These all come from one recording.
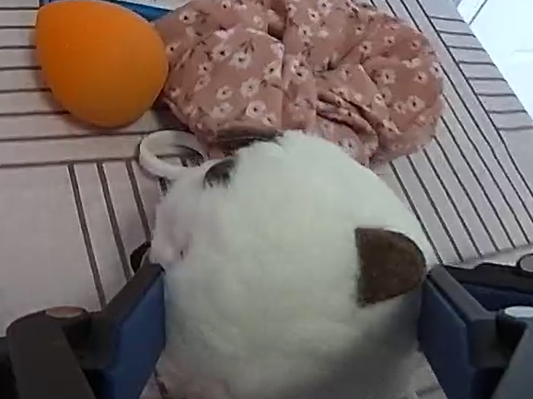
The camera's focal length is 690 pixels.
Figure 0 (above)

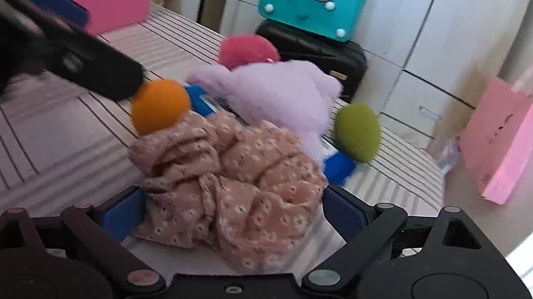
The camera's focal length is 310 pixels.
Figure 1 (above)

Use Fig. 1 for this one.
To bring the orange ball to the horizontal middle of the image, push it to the right.
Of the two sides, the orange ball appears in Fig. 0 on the left.
